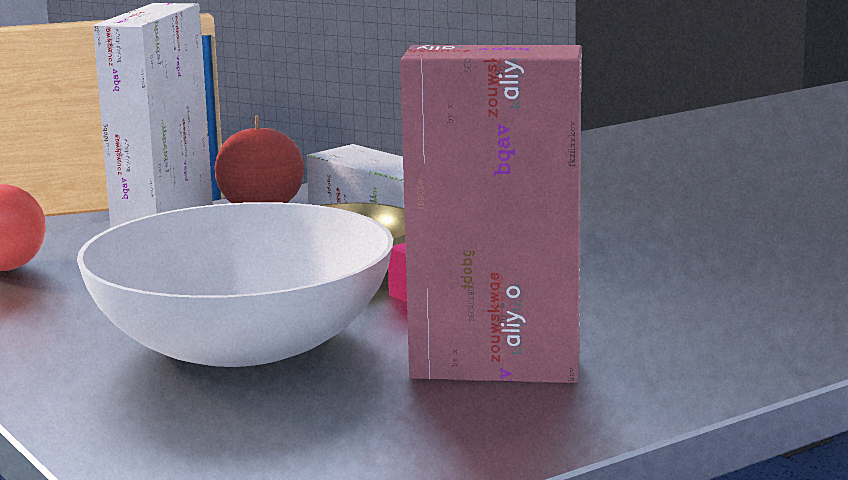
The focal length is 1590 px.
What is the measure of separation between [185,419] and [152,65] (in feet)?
1.061

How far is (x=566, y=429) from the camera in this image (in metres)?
0.783

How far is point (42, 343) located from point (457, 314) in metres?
0.251

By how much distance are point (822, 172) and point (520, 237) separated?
1.610 feet

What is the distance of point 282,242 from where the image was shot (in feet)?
3.185

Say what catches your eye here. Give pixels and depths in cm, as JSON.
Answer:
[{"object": "bowl", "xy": [237, 266], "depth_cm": 96.8}]

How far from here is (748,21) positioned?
2714 millimetres

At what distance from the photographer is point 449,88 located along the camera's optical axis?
31.46 inches

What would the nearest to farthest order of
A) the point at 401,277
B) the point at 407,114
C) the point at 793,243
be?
the point at 407,114, the point at 401,277, the point at 793,243

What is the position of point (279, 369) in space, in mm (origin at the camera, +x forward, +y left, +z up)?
(868, 79, -71)

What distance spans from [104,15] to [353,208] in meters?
3.329

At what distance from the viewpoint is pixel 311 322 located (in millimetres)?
835

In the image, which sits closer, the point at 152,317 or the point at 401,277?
the point at 152,317

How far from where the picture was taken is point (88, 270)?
856 mm

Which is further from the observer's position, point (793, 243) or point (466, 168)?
point (793, 243)

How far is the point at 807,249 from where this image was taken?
1048 millimetres

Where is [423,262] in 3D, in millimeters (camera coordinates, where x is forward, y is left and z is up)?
(828, 0, -12)

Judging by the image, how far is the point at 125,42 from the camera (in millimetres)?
1037
